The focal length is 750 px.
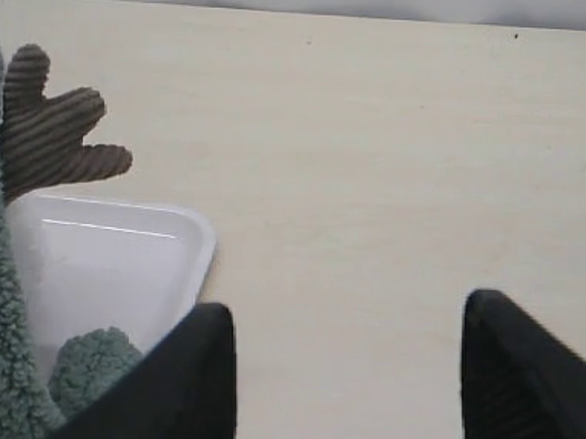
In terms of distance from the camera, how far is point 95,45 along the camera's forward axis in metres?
0.631

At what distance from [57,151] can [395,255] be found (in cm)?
21.6

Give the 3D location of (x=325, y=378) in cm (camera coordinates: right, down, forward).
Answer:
(1.6, 7.6, 36.8)

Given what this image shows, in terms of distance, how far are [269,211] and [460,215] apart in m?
0.121

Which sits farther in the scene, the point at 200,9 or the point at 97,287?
the point at 200,9

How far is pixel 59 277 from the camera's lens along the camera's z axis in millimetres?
409

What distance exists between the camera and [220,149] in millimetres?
517

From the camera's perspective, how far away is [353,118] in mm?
561

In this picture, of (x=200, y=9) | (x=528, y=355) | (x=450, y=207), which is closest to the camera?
(x=528, y=355)

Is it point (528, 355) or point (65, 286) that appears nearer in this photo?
point (528, 355)

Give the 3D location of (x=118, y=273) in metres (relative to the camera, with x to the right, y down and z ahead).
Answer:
(-0.093, 0.029, 0.413)

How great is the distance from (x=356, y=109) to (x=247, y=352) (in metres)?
0.254

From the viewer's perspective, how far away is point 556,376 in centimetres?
8.8

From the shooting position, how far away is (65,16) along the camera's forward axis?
67.0 cm

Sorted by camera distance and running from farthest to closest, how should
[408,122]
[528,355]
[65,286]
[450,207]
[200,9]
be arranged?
1. [200,9]
2. [408,122]
3. [450,207]
4. [65,286]
5. [528,355]

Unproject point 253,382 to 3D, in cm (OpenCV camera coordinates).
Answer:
(-1.8, 7.7, 36.3)

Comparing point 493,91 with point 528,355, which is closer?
point 528,355

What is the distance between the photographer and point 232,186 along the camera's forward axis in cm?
48.5

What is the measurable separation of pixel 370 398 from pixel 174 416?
0.287 meters

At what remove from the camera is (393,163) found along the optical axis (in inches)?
20.31

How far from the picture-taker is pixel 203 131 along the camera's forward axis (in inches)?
21.01

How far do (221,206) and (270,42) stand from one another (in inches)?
9.49

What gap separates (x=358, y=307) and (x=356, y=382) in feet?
0.165
